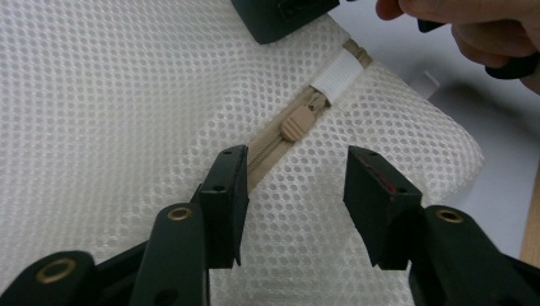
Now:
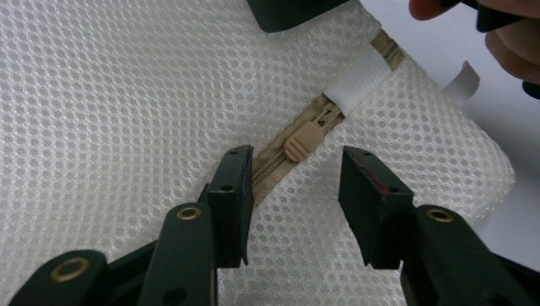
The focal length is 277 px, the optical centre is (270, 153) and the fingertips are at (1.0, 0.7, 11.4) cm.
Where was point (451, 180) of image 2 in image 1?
[433, 160]
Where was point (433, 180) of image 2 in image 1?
[418, 160]
